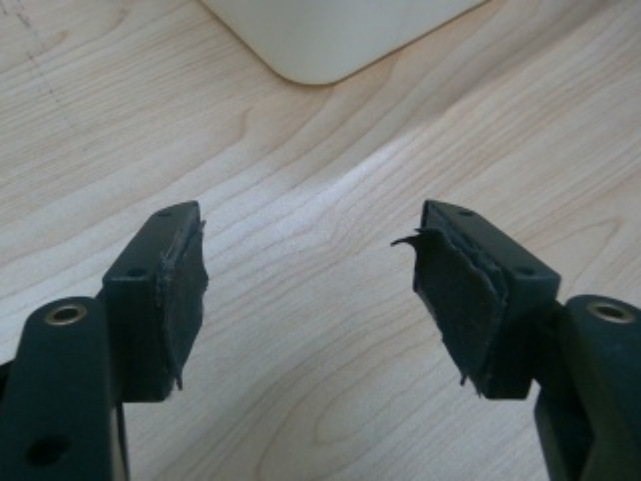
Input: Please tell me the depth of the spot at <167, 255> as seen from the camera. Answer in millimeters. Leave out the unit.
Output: 81
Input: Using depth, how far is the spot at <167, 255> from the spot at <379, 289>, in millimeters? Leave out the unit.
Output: 99
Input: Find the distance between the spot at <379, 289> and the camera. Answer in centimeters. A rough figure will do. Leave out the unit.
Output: 16
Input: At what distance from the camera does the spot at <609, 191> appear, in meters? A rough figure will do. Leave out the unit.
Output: 0.20
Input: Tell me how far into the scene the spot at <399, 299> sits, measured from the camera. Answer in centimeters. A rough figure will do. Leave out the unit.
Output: 16
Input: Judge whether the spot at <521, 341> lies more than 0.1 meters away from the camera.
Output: no
